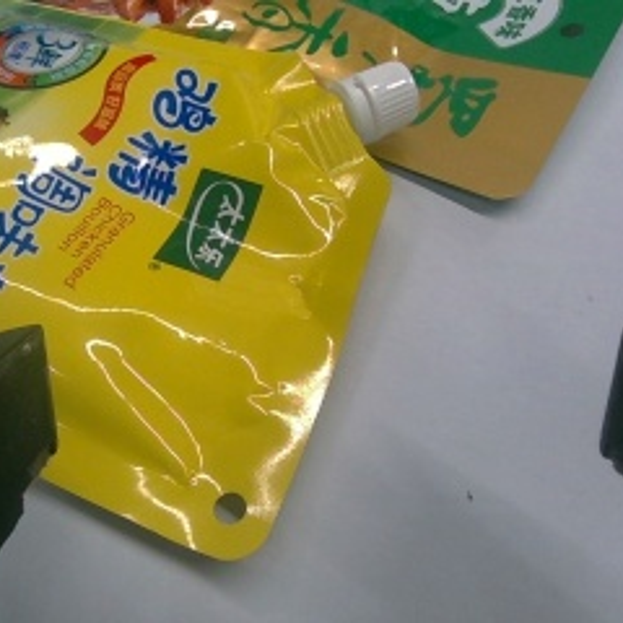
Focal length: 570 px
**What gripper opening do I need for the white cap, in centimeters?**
2.3 cm.

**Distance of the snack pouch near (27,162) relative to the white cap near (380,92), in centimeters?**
10.4 cm.

